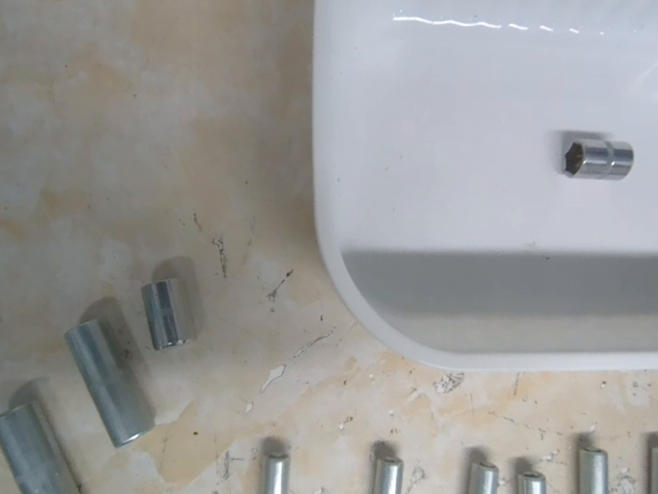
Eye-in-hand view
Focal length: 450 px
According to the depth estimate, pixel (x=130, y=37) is 0.22 meters from the camera.
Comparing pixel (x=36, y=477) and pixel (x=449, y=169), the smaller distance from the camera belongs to pixel (x=36, y=477).
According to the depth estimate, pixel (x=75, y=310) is 0.20 meters from the camera.
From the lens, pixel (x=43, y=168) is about 0.20 meters away.
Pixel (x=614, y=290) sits 0.21 meters from the camera.
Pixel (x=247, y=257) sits 0.20 meters from the camera.
